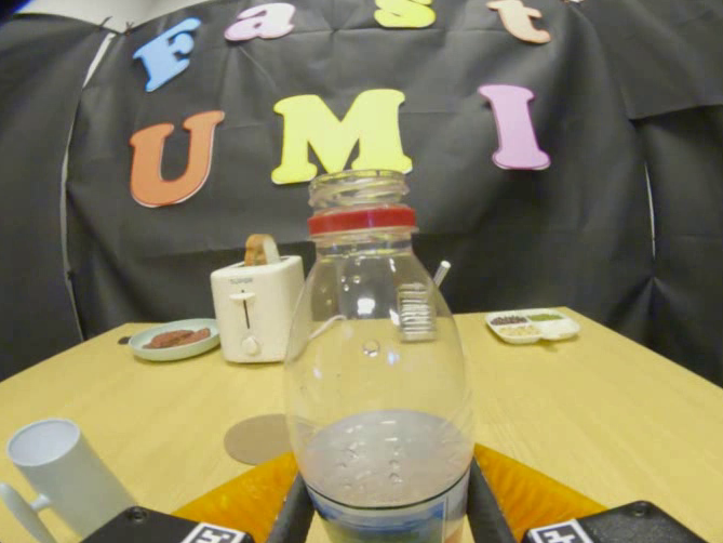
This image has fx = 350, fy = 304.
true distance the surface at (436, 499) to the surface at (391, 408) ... 4.0 centimeters
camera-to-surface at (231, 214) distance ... 87.1 centimeters
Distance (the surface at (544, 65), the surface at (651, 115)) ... 36.3 centimeters
